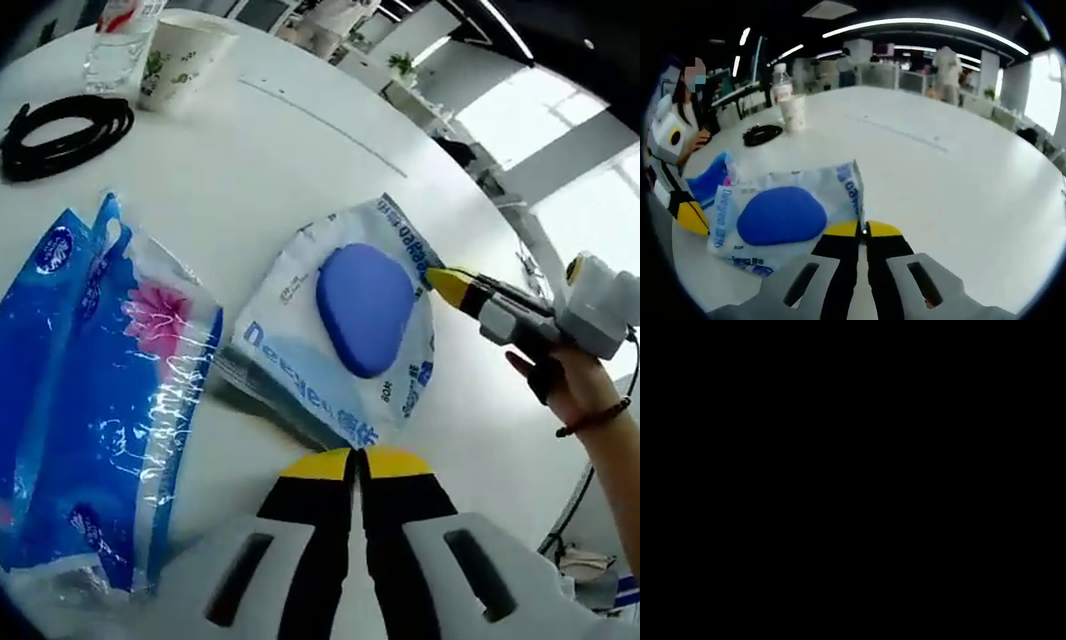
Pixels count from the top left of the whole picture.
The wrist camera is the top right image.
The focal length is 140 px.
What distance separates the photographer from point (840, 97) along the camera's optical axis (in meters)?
0.614

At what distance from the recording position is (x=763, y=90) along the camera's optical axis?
1.931 feet

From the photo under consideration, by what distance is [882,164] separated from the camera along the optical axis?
212 millimetres

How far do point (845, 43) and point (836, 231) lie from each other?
600.9cm

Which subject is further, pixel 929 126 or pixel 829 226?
pixel 929 126

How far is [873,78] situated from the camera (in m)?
1.338

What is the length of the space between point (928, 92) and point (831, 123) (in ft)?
6.682

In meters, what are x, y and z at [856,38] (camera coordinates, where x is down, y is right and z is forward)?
(-4.506, -0.109, 3.840)

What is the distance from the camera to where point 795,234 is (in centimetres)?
10.9

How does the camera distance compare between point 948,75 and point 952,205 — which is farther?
point 948,75

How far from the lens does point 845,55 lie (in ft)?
9.112

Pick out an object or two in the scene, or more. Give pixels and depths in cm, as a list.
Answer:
- white desk [946, 173]: 19.2 cm

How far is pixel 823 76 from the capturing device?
168.80 inches

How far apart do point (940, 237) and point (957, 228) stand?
0.085 feet

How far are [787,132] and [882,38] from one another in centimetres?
589.1

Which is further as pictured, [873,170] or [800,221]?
[873,170]

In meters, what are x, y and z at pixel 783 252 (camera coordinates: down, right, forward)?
(0.086, -0.071, 0.094)

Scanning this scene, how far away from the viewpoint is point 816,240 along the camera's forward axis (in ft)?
0.360
